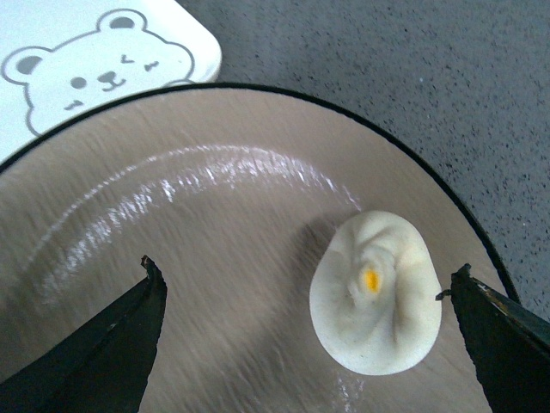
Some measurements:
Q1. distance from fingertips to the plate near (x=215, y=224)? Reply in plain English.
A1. The plate near (x=215, y=224) sits 7.1 centimeters from the gripper's fingertips.

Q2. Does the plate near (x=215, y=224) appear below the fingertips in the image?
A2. No.

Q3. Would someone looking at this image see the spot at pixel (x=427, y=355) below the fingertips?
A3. Yes.

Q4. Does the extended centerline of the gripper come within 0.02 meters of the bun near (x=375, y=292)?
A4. No

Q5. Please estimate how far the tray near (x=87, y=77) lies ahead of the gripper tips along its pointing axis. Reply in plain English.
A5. Measured along the approach axis, the fingertips are short of the tray near (x=87, y=77) by 16.5 centimeters.

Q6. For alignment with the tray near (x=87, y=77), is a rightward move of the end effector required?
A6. No

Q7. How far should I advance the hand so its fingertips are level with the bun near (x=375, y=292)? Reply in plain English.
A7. Along where the gripper points, the separation between its tips and the bun near (x=375, y=292) is 1.4 centimeters.

